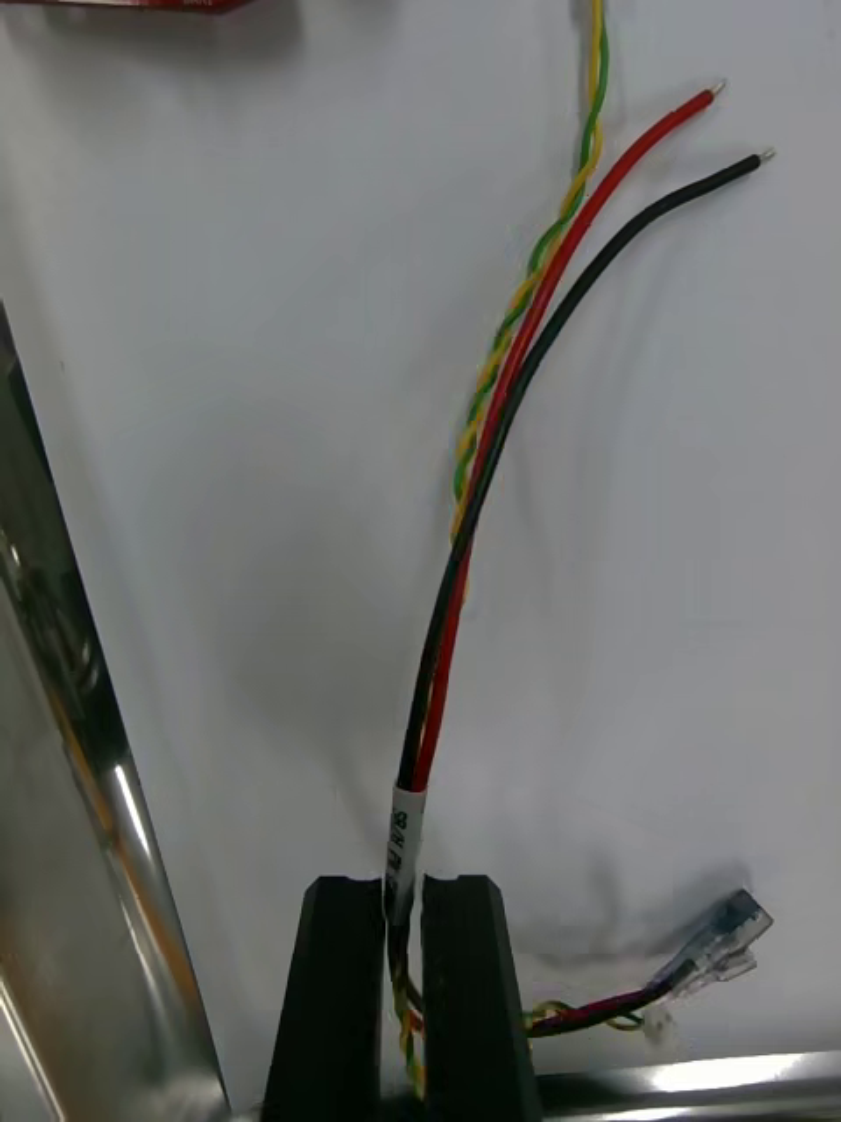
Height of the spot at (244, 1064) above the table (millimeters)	0
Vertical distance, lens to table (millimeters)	105
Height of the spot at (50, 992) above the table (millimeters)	23
